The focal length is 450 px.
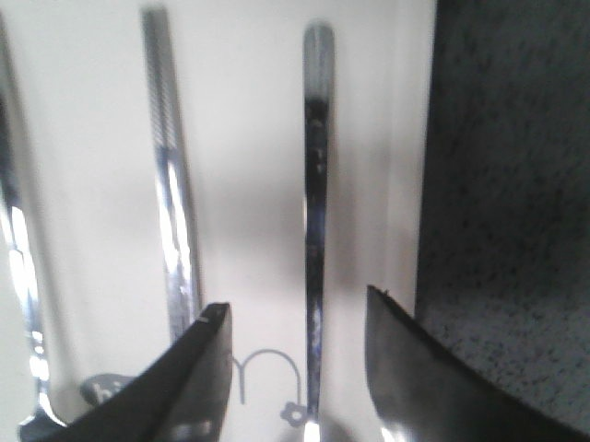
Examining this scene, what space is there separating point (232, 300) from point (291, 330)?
25 millimetres

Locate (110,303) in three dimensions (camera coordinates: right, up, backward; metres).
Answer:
(-0.069, -0.035, -0.172)

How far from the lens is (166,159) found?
0.515ft

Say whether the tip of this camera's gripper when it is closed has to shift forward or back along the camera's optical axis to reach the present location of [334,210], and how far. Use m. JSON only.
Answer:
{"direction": "forward", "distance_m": 0.041}

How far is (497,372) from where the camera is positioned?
169mm

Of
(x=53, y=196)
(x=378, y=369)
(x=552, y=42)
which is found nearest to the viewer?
(x=378, y=369)

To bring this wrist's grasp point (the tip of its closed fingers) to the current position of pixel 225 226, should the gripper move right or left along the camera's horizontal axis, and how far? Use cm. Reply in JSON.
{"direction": "left", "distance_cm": 2.7}

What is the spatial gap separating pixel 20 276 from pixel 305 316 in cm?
10.8

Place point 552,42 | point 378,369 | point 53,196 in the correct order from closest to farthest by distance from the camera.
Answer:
point 378,369 < point 552,42 < point 53,196

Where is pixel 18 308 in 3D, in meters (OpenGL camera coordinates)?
(-0.105, -0.038, -0.175)

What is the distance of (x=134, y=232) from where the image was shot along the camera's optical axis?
165 millimetres

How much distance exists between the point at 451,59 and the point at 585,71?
0.135 feet

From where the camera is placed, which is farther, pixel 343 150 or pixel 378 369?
pixel 343 150

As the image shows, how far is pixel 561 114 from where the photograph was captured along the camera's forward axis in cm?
14.6

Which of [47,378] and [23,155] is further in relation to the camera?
[47,378]

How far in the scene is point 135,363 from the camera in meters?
0.178

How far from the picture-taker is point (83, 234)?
166mm

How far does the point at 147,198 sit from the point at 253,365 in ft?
0.245

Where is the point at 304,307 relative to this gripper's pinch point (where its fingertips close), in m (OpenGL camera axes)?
(0.002, -0.004, -0.051)

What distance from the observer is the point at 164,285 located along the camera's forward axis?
0.554 feet

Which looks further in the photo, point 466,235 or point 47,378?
point 47,378

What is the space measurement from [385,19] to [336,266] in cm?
8.3

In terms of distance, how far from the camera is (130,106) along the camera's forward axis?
0.153m

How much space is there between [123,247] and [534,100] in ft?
0.487

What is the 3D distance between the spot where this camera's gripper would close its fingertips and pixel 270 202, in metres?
0.056

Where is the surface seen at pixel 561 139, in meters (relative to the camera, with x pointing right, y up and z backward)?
(0.087, 0.023, -0.148)

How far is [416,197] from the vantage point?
14.7 centimetres
